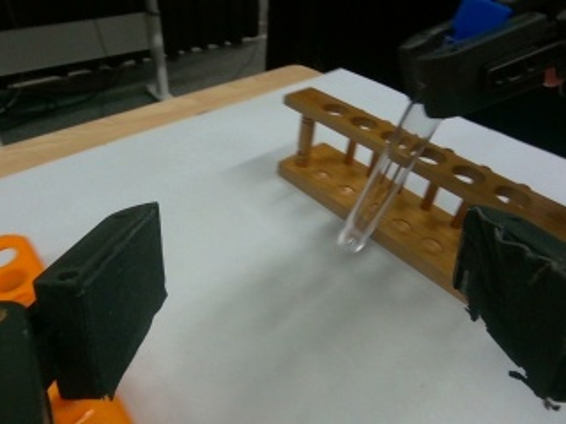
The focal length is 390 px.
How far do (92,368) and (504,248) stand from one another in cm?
8.2

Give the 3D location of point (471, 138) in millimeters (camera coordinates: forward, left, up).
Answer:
(477, -232, 90)

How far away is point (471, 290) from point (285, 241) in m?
0.237

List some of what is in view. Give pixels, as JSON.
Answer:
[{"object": "wooden tube rack", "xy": [536, 212]}]

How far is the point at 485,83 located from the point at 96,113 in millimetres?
1882

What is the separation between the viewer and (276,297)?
27.6cm

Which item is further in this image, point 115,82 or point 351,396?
point 115,82

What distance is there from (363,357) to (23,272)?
211 mm

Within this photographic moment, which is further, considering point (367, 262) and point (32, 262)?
point (367, 262)

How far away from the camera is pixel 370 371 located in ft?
0.785

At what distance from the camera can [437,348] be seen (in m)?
0.255

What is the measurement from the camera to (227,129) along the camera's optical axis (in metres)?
0.455

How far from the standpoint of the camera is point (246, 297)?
27.4cm

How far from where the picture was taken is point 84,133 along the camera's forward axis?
465mm

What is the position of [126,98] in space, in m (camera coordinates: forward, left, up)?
(1.861, 0.768, 0.559)

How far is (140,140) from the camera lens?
1.387 ft

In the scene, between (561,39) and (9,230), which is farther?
(9,230)

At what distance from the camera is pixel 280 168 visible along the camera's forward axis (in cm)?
38.7
